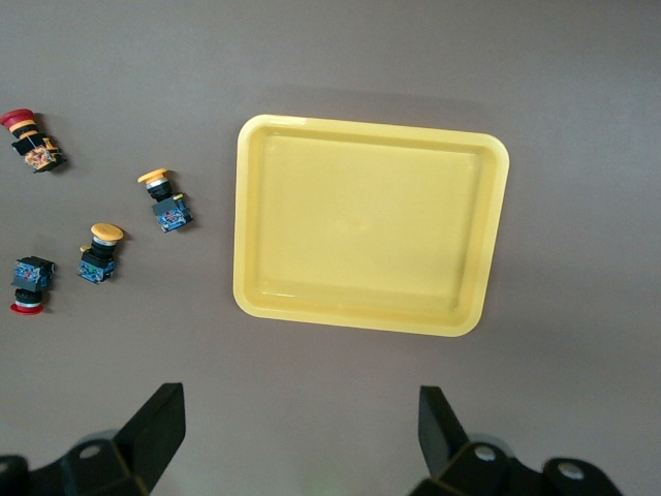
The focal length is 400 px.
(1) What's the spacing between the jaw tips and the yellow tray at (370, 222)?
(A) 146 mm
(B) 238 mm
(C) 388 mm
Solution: (C)
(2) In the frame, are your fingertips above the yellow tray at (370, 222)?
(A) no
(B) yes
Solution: (A)
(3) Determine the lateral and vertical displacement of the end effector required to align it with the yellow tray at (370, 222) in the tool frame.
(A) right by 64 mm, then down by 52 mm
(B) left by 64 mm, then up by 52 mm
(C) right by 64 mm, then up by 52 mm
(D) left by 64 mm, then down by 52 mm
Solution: (C)
